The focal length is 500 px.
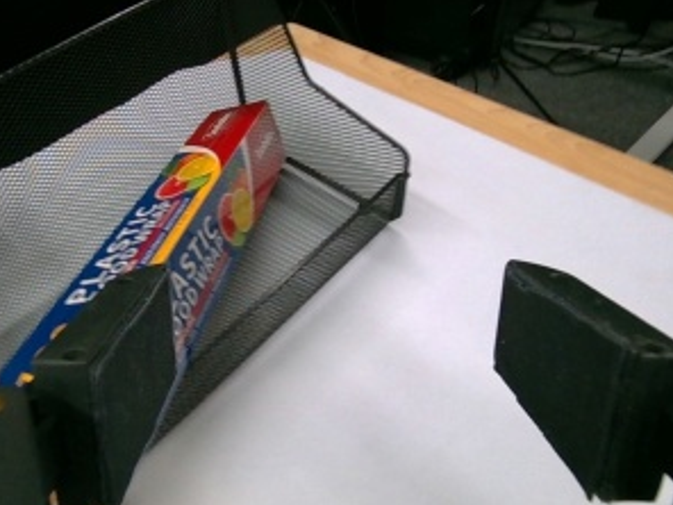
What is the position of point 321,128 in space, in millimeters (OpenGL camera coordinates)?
(-12, 94, -376)

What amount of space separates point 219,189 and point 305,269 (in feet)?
0.239

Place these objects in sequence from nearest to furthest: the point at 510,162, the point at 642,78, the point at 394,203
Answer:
the point at 394,203 < the point at 510,162 < the point at 642,78

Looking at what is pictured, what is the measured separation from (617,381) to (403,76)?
53.1cm

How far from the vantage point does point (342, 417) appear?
0.988 ft

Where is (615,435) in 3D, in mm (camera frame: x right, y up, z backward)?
(39, -26, -73)

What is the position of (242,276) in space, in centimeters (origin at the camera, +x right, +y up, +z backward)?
(-7.1, -1.8, -36.7)

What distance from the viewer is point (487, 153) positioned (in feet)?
1.483

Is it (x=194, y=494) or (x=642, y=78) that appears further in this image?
(x=642, y=78)

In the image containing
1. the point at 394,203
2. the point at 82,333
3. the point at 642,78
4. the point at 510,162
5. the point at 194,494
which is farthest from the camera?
the point at 642,78

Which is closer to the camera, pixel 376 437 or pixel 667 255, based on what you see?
pixel 376 437

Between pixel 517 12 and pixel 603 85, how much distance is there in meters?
0.423

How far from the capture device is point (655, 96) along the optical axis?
1.698 metres

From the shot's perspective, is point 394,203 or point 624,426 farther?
point 394,203

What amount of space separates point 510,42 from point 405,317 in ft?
6.224

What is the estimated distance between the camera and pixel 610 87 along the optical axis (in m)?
1.735

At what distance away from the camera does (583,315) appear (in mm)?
79

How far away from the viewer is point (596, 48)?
1.862 metres

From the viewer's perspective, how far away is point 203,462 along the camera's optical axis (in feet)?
0.930

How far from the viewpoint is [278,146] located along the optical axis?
0.399 m

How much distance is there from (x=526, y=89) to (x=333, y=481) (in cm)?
164.5

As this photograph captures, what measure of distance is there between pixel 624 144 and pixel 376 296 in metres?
1.492

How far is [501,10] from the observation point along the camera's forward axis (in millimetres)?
1759
